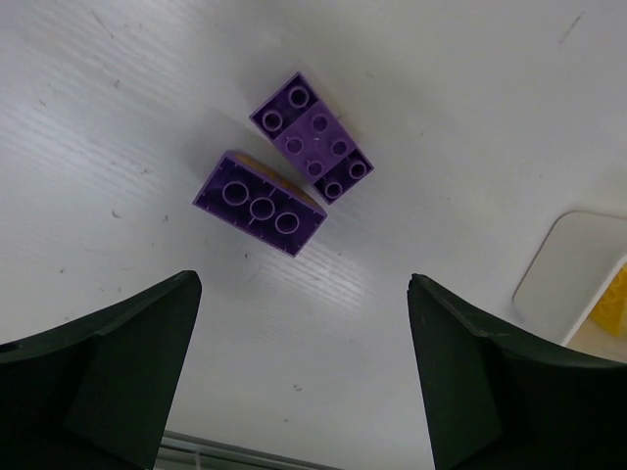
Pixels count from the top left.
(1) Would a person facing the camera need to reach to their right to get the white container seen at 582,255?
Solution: No.
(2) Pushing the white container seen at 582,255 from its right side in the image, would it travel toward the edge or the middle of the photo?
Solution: The middle.
